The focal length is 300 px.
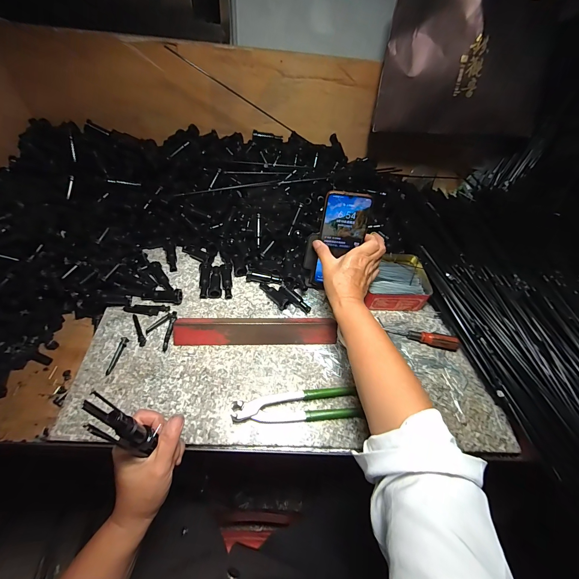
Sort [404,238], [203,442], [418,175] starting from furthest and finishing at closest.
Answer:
[418,175] → [404,238] → [203,442]

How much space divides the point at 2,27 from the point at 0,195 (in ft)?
1.001

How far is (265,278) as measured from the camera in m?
0.551

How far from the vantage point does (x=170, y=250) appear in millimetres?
567

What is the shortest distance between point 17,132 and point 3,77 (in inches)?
3.92

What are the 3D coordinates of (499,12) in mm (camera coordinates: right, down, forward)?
(348, -460, 489)

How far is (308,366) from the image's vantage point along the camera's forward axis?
46.9 centimetres

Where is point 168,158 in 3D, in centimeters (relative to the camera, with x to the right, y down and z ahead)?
(-26.2, -28.1, 62.9)

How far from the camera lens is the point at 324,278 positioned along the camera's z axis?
46.4cm

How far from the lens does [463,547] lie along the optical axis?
0.223 metres

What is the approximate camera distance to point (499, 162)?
62.6 cm

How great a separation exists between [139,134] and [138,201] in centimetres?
17.1

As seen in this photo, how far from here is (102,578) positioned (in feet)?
0.952

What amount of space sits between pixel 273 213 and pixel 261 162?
0.124m

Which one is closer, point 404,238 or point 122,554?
point 122,554

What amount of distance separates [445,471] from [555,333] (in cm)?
29.0

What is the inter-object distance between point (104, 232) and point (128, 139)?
0.809ft

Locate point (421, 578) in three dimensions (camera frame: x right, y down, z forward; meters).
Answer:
(0.093, 0.204, 0.211)

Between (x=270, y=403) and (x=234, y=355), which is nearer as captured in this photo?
(x=270, y=403)

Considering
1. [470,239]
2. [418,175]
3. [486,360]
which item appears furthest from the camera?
[418,175]

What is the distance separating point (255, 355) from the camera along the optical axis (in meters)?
0.470

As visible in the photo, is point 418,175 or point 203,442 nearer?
point 203,442

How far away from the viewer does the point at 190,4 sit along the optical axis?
599 millimetres
